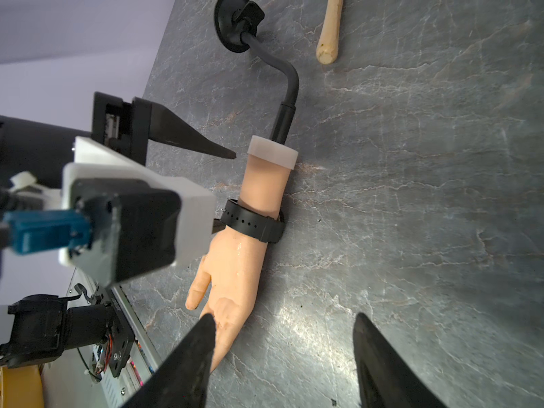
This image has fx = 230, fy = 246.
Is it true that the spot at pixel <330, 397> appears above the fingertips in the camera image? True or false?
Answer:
False.
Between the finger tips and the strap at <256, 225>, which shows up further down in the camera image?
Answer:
The finger tips.
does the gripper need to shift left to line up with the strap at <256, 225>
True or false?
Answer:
True.
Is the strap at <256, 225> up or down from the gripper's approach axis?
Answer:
Down.
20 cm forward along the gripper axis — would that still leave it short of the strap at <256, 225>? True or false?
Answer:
False.
